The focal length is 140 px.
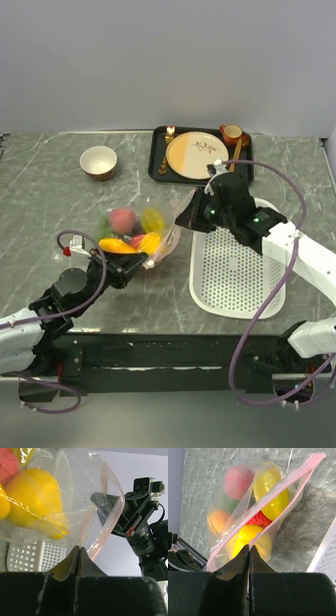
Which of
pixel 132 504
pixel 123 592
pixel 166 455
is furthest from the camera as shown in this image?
pixel 166 455

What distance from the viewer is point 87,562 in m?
0.097

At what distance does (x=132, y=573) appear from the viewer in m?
0.755

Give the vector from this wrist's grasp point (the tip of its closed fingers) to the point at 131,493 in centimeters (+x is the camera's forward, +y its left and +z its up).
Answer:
(13.9, -10.5, 10.0)

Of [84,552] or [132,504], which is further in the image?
[132,504]

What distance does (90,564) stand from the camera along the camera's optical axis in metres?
0.093

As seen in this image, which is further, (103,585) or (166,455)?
(166,455)

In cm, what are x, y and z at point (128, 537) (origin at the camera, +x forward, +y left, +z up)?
(29.3, -9.6, -1.2)

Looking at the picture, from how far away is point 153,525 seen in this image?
0.309 m

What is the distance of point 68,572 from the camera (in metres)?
0.078

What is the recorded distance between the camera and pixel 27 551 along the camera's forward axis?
10.38 inches

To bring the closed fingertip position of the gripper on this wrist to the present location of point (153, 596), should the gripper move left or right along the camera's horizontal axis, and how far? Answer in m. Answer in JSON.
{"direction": "right", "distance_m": 0.020}

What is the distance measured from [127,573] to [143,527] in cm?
55.8

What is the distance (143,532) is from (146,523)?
19 millimetres

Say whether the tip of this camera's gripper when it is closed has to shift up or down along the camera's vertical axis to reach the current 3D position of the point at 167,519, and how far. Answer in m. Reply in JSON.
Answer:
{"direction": "up", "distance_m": 0.046}

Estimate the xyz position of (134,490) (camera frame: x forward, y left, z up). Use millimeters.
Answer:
(323, -120, 98)

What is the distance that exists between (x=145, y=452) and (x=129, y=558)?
2.004ft

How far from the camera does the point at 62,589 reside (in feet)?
0.154

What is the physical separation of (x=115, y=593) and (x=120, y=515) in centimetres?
23.5

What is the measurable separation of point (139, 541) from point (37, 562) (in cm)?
21.4

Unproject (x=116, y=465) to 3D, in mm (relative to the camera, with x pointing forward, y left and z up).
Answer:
(800, -190, 394)

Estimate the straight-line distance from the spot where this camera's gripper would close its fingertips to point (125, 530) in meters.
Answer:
0.122

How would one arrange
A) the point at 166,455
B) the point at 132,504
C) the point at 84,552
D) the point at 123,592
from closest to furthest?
the point at 123,592, the point at 84,552, the point at 132,504, the point at 166,455

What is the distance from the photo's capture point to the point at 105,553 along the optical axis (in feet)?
2.535

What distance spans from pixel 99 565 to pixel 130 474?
1.819 feet

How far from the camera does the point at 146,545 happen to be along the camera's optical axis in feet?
0.981

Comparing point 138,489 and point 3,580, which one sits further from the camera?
point 138,489
